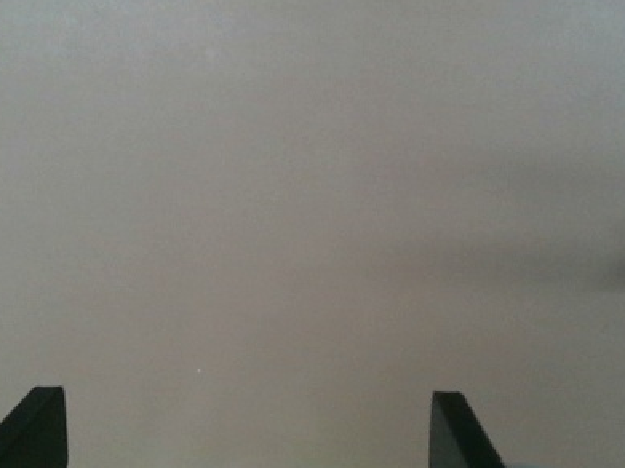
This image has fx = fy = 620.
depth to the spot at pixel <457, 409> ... 141 millimeters
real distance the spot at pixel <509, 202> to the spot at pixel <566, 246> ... 74 millimeters
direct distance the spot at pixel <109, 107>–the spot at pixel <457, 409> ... 535 millimeters
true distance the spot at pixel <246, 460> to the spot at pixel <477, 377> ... 266 millimeters
